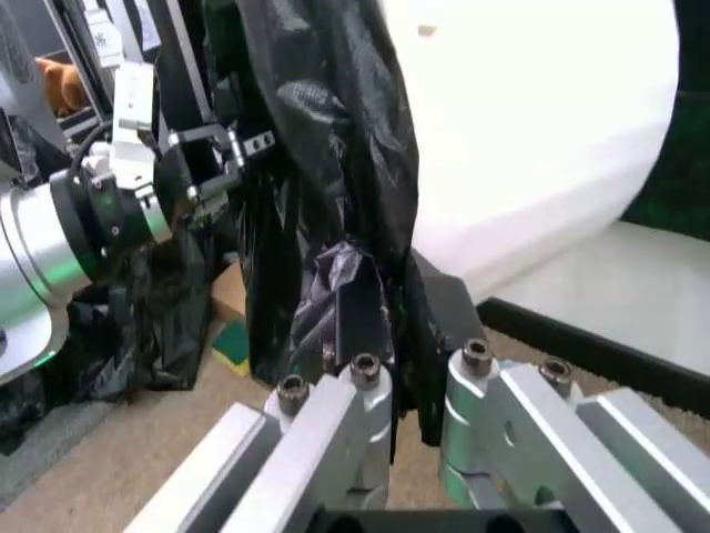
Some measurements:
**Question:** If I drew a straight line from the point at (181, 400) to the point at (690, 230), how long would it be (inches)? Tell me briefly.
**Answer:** Best guess: 30.6 inches.

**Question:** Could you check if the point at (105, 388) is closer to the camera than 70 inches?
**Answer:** yep

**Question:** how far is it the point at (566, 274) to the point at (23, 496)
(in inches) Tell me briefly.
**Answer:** Straight line: 36.3 inches.

